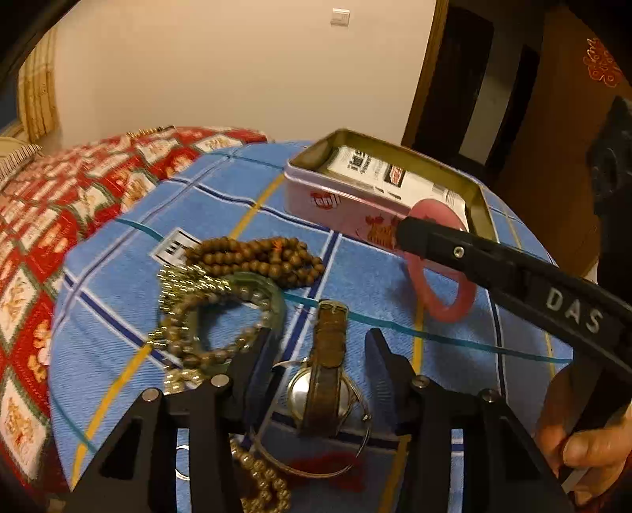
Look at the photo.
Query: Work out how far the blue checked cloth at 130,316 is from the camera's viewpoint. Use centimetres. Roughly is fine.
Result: 12 cm
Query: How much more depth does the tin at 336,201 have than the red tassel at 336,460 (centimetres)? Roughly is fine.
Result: 10 cm
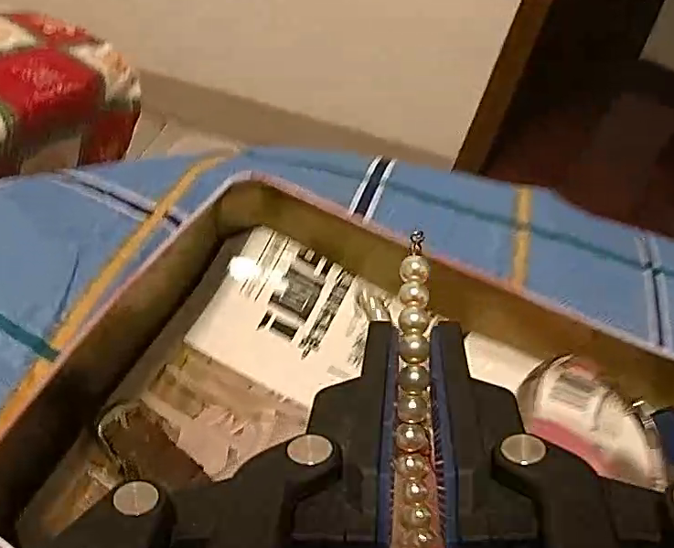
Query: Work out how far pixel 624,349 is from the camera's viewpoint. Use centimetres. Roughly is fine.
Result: 18 cm
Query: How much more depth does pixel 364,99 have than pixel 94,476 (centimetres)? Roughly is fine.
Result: 110 cm
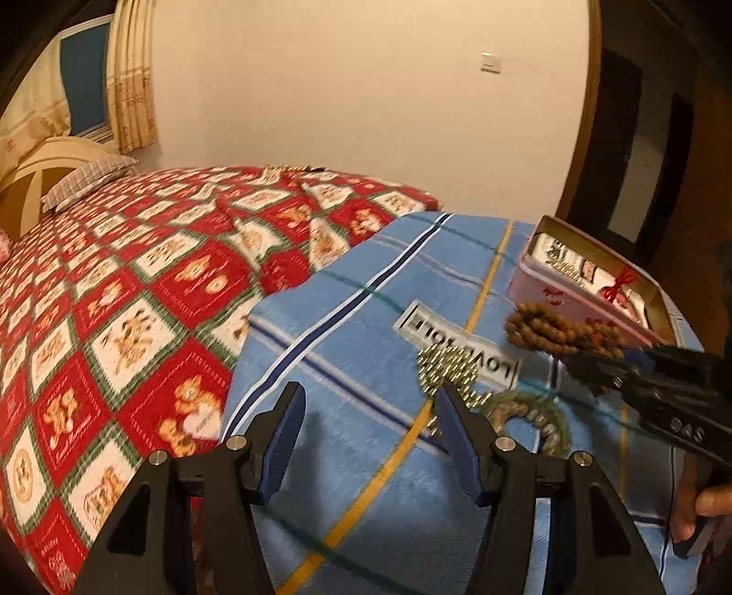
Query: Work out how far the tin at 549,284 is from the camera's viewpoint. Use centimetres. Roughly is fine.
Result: 20 cm
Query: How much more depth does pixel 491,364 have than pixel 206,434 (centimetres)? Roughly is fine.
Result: 4 cm
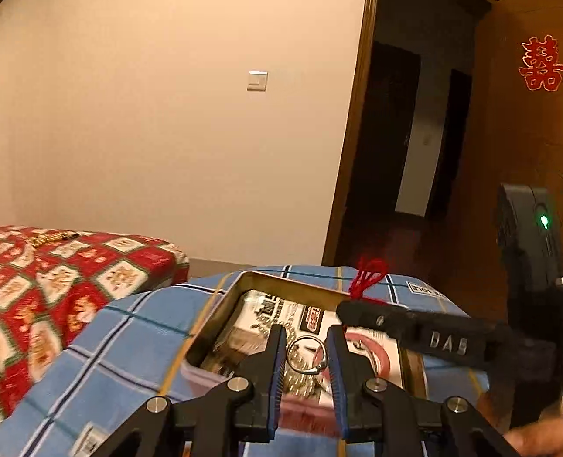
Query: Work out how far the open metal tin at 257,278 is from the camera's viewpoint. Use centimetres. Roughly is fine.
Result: 30 cm
